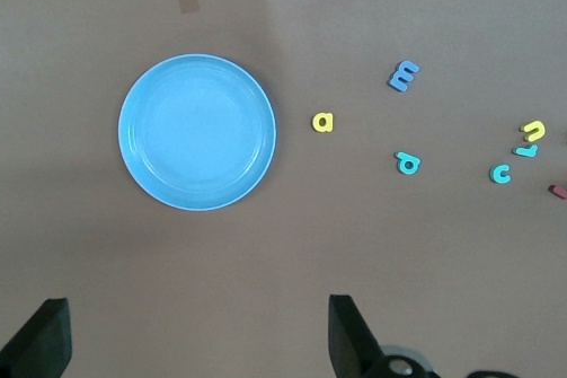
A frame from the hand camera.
1. left or right of the gripper, the blue plate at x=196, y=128?
left
2. what's the forward distance to the blue plate from the fingertips along the tool axis
40.8 centimeters
